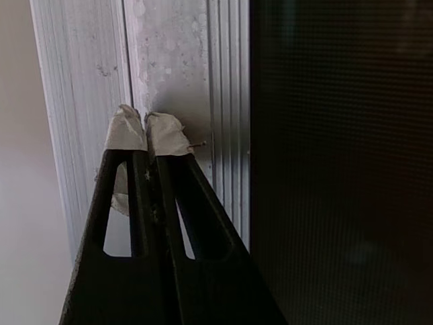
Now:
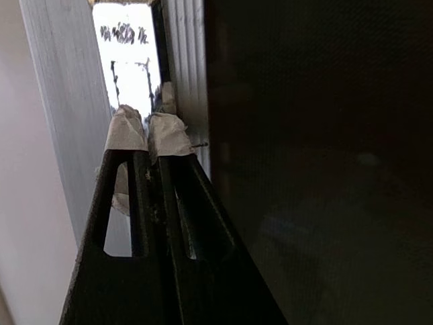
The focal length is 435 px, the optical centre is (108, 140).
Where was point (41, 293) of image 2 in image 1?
out of view
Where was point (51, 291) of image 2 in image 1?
out of view
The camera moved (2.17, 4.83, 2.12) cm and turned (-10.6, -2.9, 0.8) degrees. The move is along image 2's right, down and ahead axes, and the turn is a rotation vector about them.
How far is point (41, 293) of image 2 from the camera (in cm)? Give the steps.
Same point in image 1: out of view, so can't triangulate
Depth ~ 82.8 cm
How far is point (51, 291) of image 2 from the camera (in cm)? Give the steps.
Same point in image 1: out of view, so can't triangulate
Depth ~ 79.7 cm
